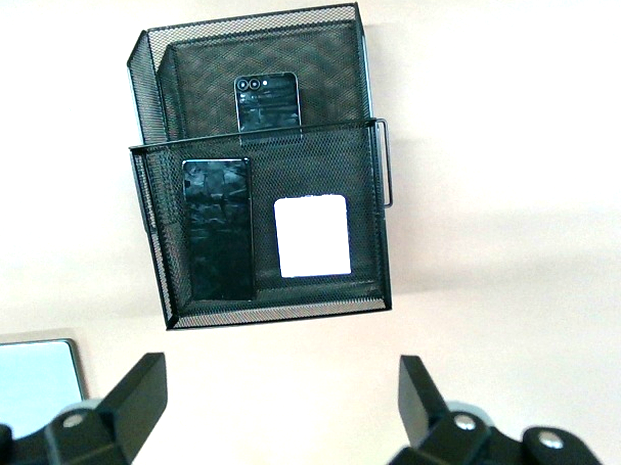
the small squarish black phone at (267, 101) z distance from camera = 0.448 metres
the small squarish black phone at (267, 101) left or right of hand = Left
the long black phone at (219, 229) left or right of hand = Left
